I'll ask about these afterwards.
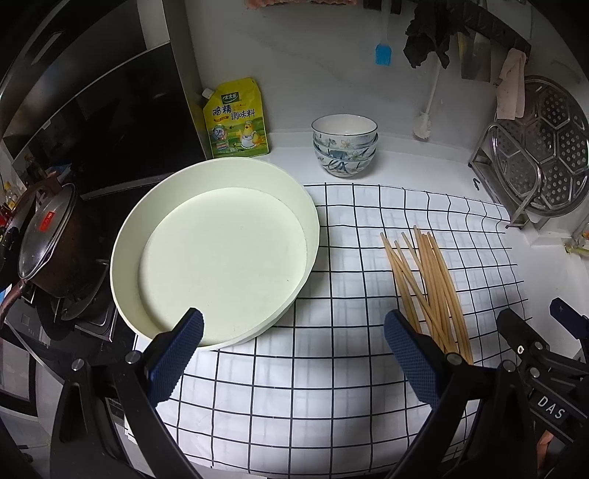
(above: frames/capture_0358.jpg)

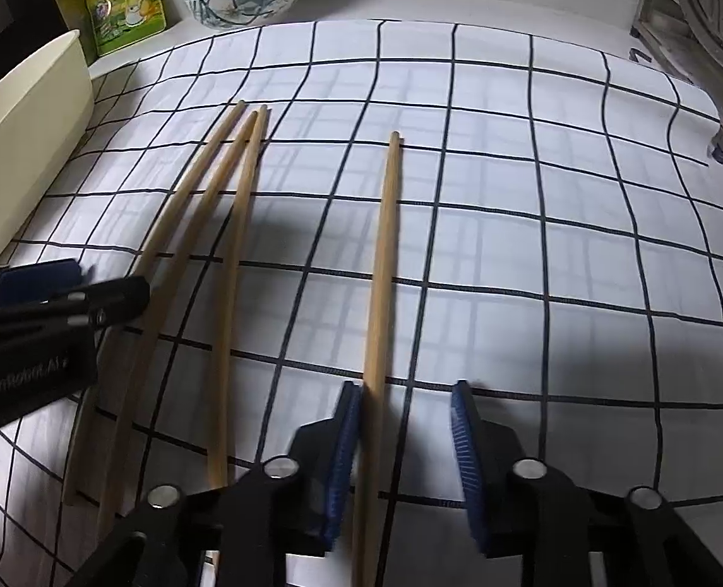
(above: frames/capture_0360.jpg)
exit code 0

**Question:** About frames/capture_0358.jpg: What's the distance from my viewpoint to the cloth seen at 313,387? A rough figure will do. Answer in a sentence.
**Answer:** Along the camera's viewing axis, the cloth seen at 313,387 is 230 millimetres out.

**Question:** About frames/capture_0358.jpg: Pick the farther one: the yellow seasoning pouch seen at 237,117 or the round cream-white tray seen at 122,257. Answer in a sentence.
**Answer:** Of the yellow seasoning pouch seen at 237,117 and the round cream-white tray seen at 122,257, the one sitting further away is the yellow seasoning pouch.

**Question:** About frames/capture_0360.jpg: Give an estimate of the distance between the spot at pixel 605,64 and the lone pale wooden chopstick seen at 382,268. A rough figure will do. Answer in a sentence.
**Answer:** The spot at pixel 605,64 and the lone pale wooden chopstick seen at 382,268 sit about 189 millimetres from each other.

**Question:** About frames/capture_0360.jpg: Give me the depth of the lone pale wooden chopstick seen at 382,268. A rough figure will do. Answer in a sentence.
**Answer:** From where the picture was taken, the lone pale wooden chopstick seen at 382,268 is about 151 millimetres away.

